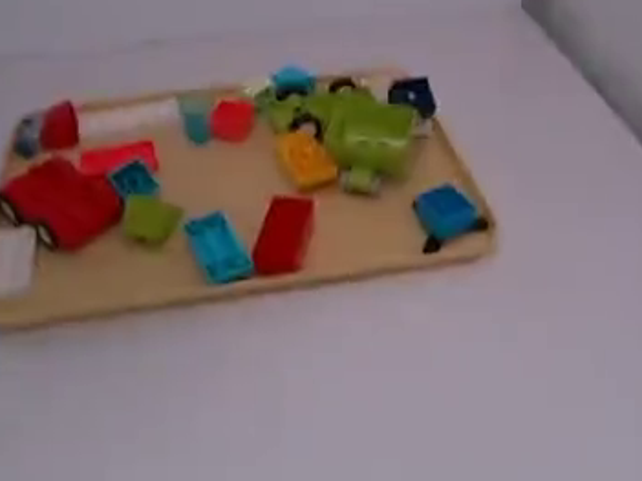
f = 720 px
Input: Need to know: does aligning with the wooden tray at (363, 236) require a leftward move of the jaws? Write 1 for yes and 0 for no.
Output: 0
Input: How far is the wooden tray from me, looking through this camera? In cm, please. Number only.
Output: 53.8
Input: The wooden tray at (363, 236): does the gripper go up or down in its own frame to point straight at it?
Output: down
